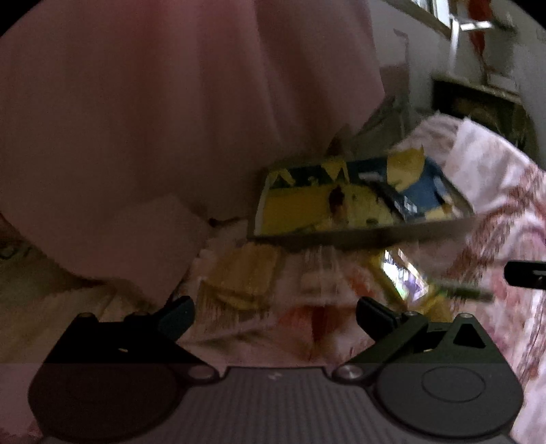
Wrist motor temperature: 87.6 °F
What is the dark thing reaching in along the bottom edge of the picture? A robot gripper
Checking: how far is point (205, 234) from my camera right now? Use mm. Approx. 377 mm
What's the depth of point (234, 306) in this frame? Use mm. Approx. 263 mm
Is point (239, 172) or the point at (242, 280) the nearer one? The point at (242, 280)
Along the viewing direction, how far away is point (217, 79)? Use mm. Approx. 353 mm
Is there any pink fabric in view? Yes, there is.
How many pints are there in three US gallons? There are 24 pints in three US gallons.
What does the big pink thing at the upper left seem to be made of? Fabric
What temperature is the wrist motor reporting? 87.6 °F
